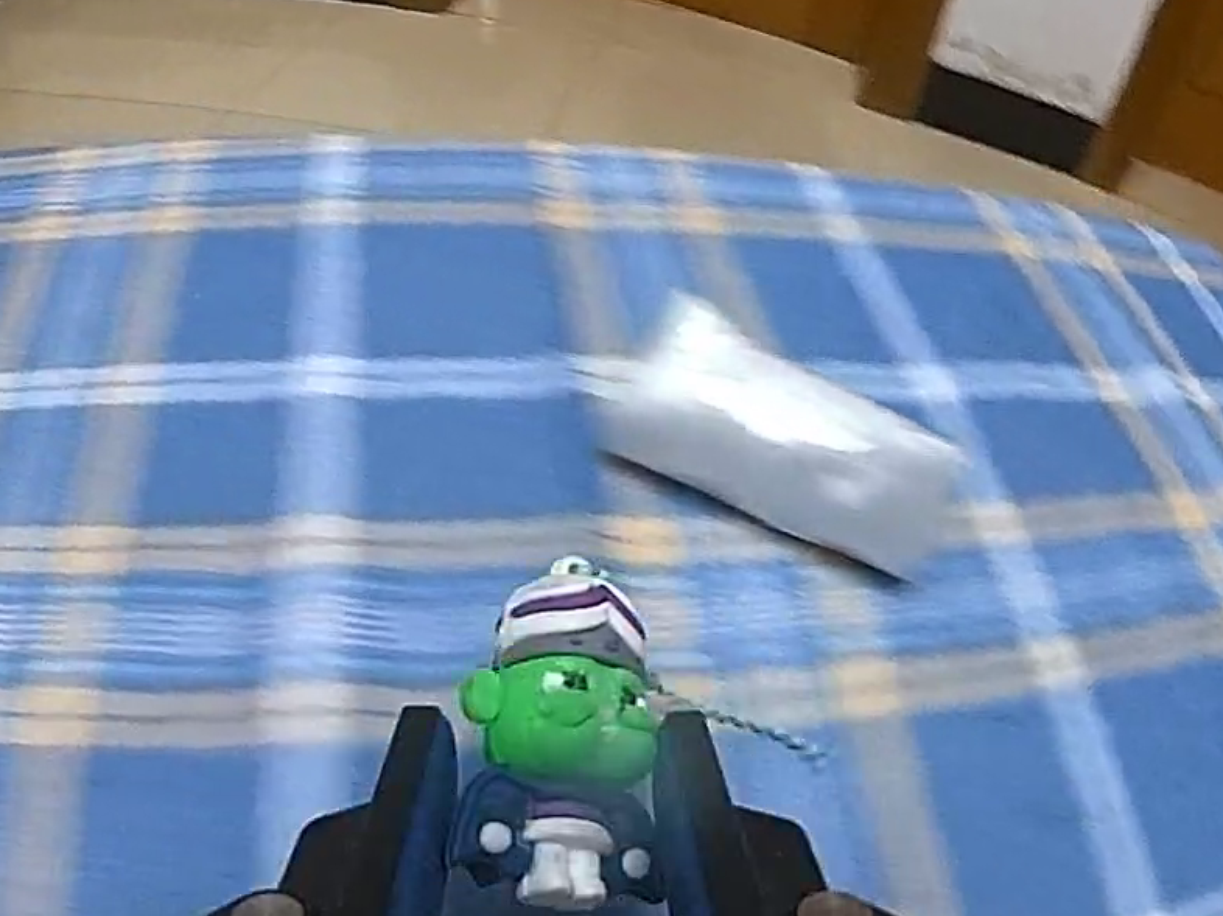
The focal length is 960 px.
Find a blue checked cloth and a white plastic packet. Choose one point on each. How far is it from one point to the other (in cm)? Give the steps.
Blue checked cloth: pixel (251, 414), depth: about 20.4 cm
White plastic packet: pixel (718, 414), depth: about 18.6 cm
Offset across the image: about 10.0 cm
Depth offset = 20.4 - 18.6 = 1.8 cm
Total distance = sqrt(offset across the image^2 + depth offset^2) = sqrt(10.0^2 + 1.8^2) = 10.2 cm
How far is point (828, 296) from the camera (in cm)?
25.7
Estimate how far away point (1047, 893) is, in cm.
15.0
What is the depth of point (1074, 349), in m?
0.259
